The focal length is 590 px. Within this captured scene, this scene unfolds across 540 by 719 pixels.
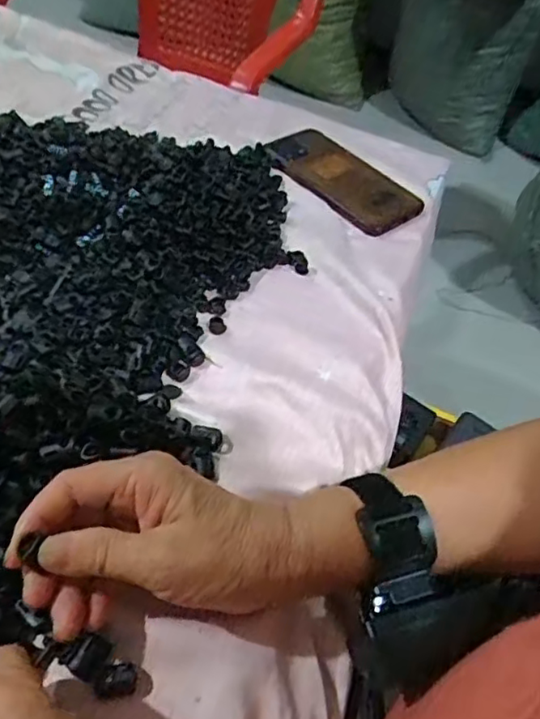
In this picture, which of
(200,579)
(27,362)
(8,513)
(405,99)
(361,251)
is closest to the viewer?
(200,579)

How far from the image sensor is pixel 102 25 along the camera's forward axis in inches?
82.38

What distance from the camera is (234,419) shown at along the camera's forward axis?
15.49 inches

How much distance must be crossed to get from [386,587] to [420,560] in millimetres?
23

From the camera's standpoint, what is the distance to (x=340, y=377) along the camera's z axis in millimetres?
430

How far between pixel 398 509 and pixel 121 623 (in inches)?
6.02

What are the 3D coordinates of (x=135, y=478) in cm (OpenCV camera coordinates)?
(-6.5, 5.8, 28.5)

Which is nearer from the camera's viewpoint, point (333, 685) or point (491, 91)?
point (333, 685)

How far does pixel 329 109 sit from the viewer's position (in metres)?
1.929

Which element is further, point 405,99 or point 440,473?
point 405,99

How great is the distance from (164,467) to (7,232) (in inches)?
10.47

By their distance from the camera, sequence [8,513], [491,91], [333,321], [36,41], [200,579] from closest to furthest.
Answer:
[200,579] < [8,513] < [333,321] < [36,41] < [491,91]

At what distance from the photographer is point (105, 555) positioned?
26.8cm

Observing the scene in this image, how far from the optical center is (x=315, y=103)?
6.279 ft

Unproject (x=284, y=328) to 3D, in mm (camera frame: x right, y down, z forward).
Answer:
(11, -24, 456)

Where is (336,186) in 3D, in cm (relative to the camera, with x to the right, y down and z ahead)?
(6.5, -16.8, 57.6)

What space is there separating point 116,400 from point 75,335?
64 mm

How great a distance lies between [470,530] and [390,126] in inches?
71.61

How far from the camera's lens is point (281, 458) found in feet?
1.247

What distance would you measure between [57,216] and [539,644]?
42.8 cm

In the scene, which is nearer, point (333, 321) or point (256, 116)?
point (333, 321)

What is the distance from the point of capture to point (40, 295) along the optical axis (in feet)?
1.423

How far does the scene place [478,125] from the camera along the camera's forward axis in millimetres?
1703
